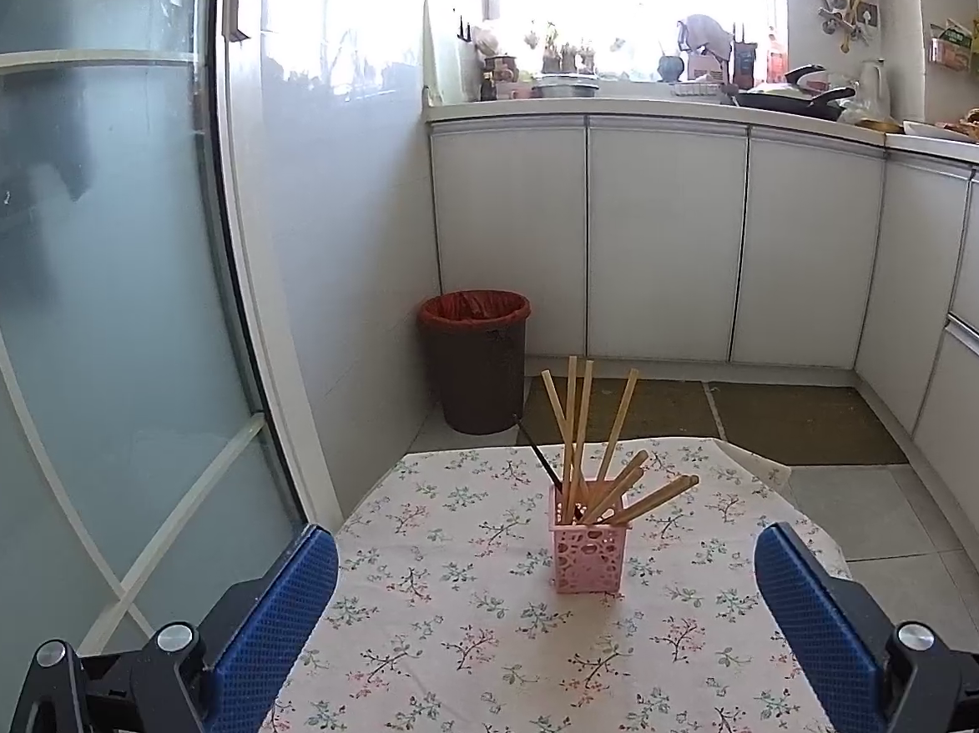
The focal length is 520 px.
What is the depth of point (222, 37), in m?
0.315
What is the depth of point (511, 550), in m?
0.567
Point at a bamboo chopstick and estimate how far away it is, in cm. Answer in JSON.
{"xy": [681, 484], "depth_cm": 37.9}
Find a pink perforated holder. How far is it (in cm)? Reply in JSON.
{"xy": [588, 555], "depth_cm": 48.3}
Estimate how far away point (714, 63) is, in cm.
138.1
